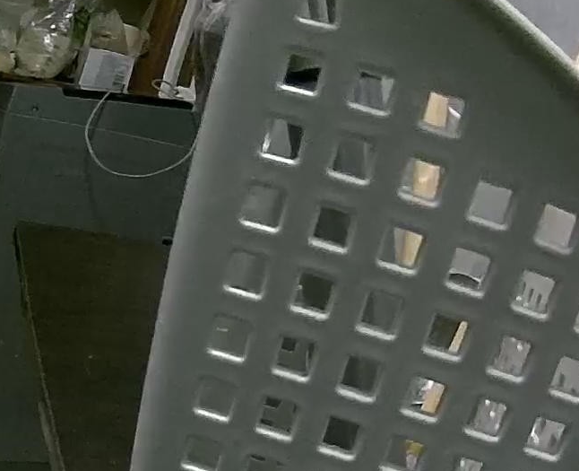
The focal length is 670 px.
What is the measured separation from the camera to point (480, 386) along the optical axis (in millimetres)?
89

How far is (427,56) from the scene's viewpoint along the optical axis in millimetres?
83

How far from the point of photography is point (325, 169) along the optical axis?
0.286 feet

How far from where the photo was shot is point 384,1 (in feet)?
0.267

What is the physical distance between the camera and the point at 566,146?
83 millimetres
